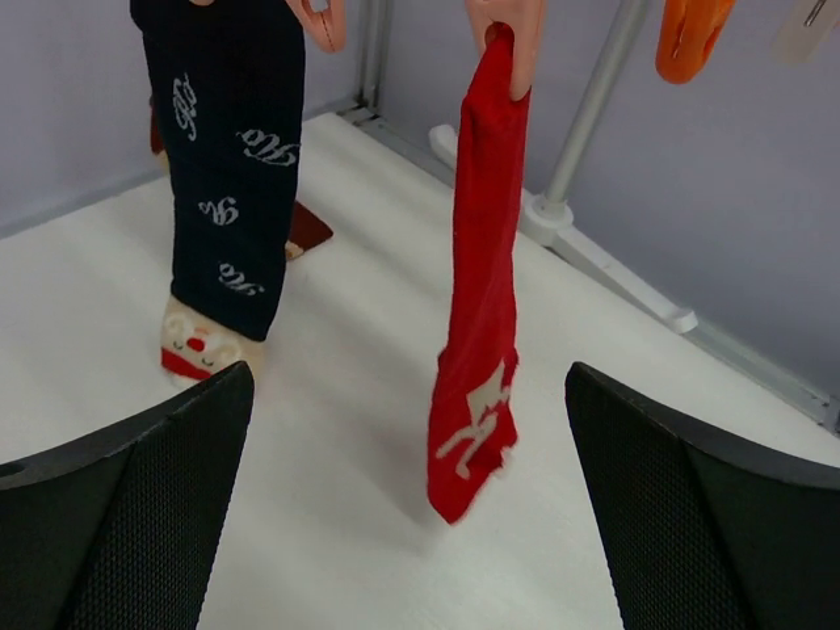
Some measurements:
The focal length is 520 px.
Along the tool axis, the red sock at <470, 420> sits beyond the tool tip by 42 mm.
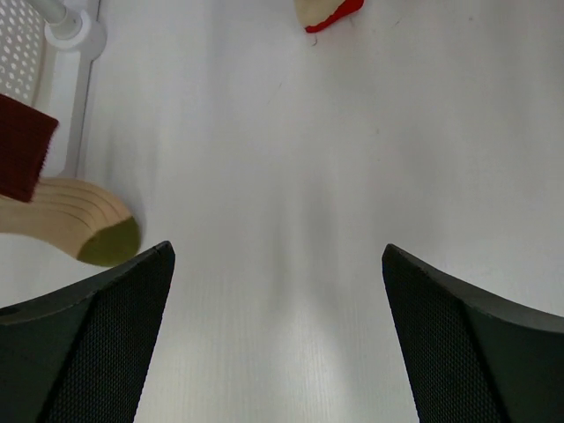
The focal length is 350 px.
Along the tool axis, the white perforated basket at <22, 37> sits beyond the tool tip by 300 mm.
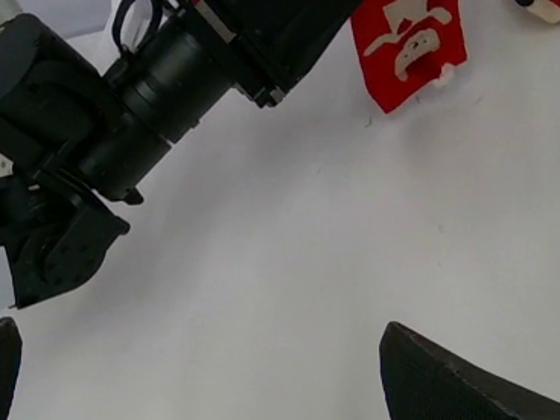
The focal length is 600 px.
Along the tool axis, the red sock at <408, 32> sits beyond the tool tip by 309 mm.
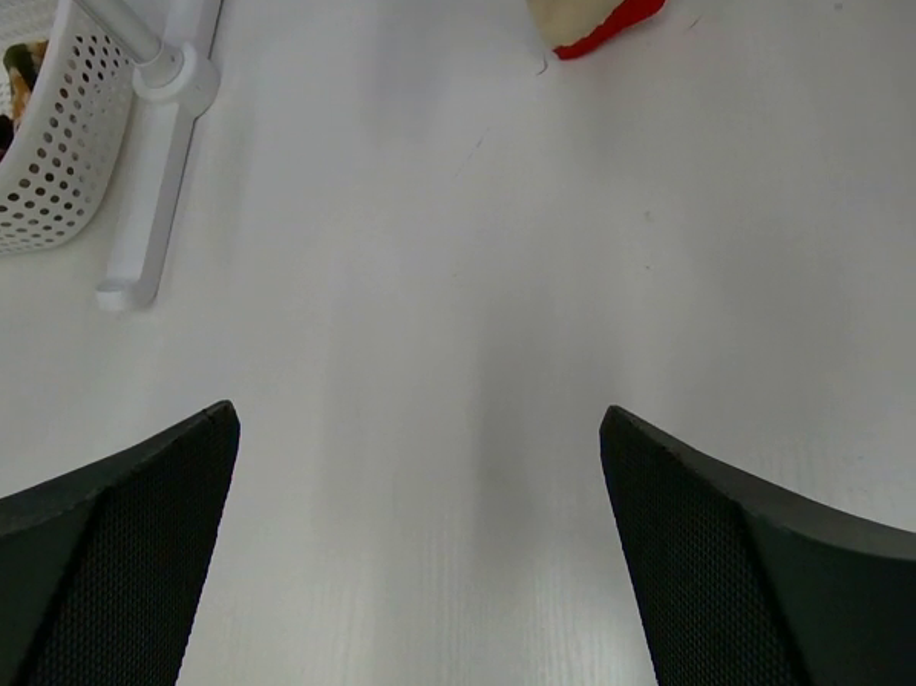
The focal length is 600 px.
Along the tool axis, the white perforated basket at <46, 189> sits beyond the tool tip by 261 mm.
